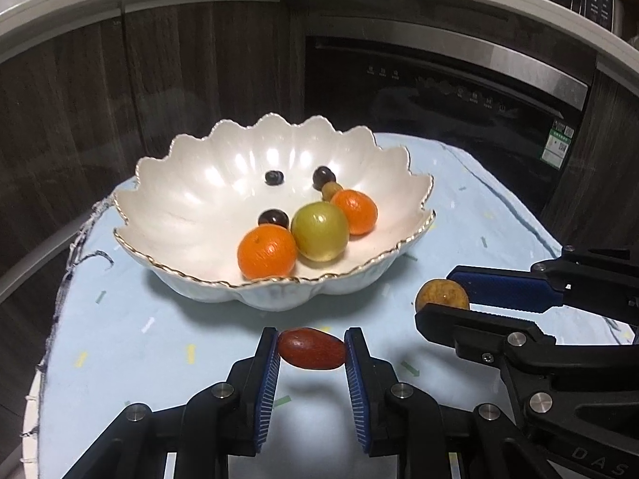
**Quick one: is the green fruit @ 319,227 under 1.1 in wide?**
no

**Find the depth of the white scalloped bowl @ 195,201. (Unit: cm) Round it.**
The white scalloped bowl @ 195,201 appears at a camera distance of 30 cm.

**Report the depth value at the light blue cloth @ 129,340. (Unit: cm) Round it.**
The camera is separated from the light blue cloth @ 129,340 by 19 cm.

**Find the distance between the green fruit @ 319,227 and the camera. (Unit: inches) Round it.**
The camera sees the green fruit @ 319,227 at a depth of 9 in.

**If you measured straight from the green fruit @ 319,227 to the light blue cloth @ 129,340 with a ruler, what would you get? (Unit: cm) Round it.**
In the real scene, the green fruit @ 319,227 and the light blue cloth @ 129,340 are separated by 17 cm, point to point.

